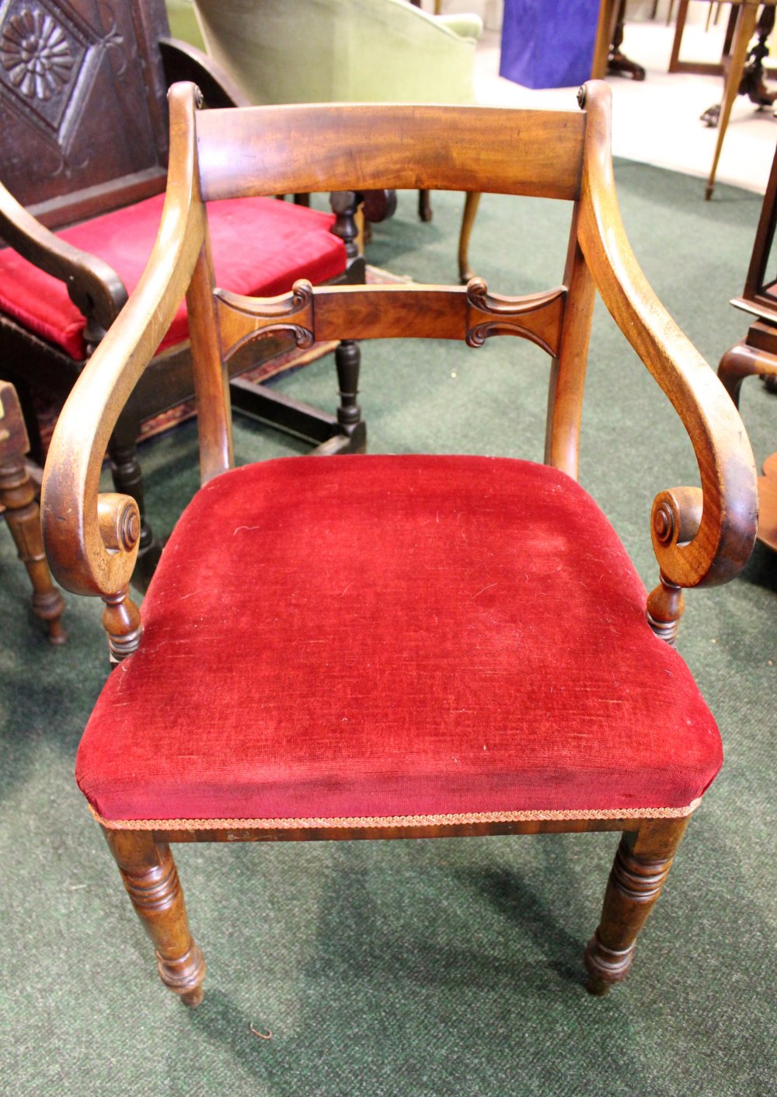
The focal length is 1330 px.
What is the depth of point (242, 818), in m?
1.137
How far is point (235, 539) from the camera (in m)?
1.304
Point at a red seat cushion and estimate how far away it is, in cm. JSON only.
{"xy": [397, 657], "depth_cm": 116.9}
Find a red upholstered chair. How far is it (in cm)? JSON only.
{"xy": [392, 550], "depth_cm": 128.8}
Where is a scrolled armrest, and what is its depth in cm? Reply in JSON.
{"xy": [683, 374], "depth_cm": 113.4}
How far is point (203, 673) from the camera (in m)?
1.157
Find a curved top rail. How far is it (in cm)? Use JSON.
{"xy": [388, 149], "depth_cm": 139.5}
